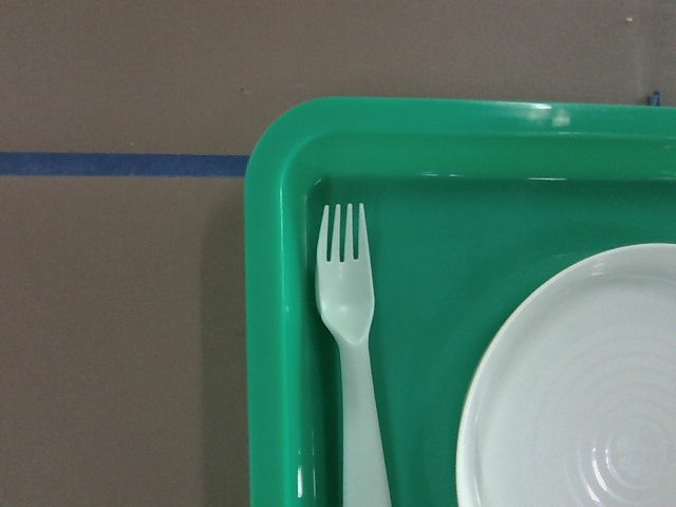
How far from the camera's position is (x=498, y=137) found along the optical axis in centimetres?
19.3

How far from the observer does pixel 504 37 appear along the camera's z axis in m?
0.23

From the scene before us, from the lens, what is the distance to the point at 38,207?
0.662 ft

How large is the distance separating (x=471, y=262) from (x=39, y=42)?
0.682ft

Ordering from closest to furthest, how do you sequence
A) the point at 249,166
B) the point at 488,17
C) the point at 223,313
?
1. the point at 249,166
2. the point at 223,313
3. the point at 488,17

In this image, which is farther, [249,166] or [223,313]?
[223,313]

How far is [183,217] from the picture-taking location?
0.682 feet

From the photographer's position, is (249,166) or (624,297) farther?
(624,297)

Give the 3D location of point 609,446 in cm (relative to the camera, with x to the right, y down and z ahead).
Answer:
(12.1, 8.5, 21.7)

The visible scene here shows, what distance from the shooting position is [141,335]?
20.3cm

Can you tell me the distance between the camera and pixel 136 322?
203mm

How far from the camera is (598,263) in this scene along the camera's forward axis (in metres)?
0.21

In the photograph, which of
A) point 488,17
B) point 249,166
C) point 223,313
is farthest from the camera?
point 488,17

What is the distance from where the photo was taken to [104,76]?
208mm

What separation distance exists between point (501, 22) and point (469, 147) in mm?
76

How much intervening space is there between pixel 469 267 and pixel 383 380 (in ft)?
0.20

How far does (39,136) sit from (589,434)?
269 mm

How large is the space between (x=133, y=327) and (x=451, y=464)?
0.15 m

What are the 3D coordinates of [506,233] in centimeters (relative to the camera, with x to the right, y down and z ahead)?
(7.6, -1.0, 22.1)

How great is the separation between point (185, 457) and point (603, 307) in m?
0.19

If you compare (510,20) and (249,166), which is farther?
(510,20)

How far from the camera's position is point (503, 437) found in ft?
0.69

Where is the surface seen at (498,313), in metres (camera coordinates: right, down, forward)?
(0.071, 0.026, 0.218)
